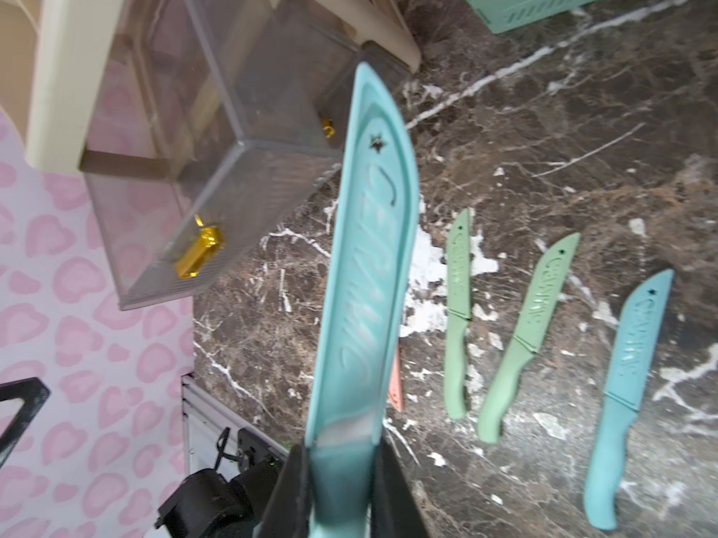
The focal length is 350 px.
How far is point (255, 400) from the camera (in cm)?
53.5
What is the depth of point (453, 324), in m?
0.306
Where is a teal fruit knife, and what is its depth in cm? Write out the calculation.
Location: (639, 324)
Edge pixels: (594, 526), (651, 277)
Span in the image = sqrt((651 - 594)**2 + (526 - 277)**2) = 255 px
True span ~ 16.6 cm
Depth = focal length * true span / span in the image = 350 * 16.6 / 255 = 22.8 cm
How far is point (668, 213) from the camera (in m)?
0.214
